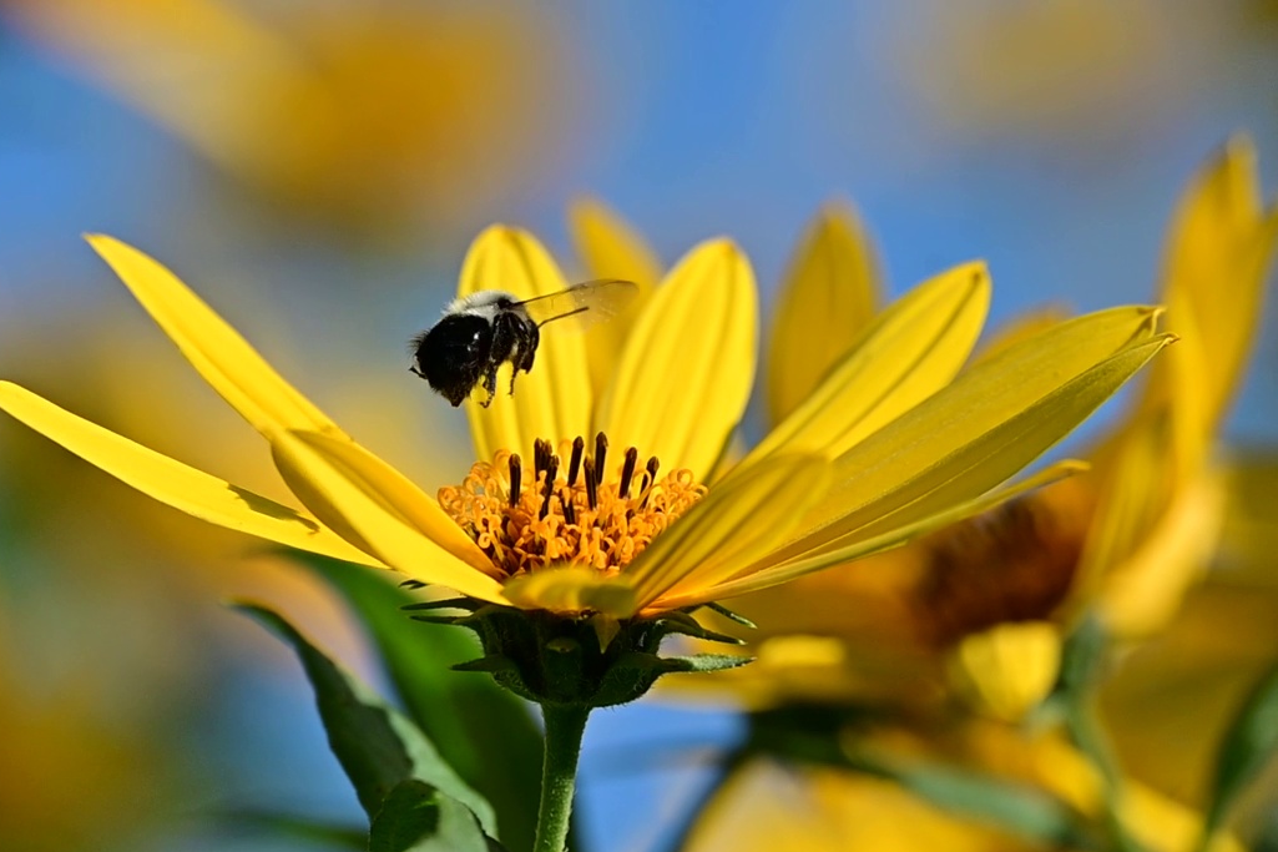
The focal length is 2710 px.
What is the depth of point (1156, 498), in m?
0.184
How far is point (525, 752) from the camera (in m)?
0.160
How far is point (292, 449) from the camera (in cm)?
13.2
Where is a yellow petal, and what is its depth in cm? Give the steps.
Location: (979, 427)
Edge pixels: (768, 561), (1153, 318)
Apparent size = sqrt((1153 - 768)^2 + (561 - 318)^2) = 455 px
Actual size: about 2.5 cm
Distance = focal length * actual size / apparent size = 2710 * 2.5 / 455 = 14.9 cm
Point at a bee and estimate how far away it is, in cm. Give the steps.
Location: (503, 334)
Edge pixels: (412, 371), (629, 282)
Apparent size = sqrt((629 - 412)^2 + (371 - 282)^2) = 235 px
Actual size: about 1.6 cm
Distance = focal length * actual size / apparent size = 2710 * 1.6 / 235 = 18.5 cm
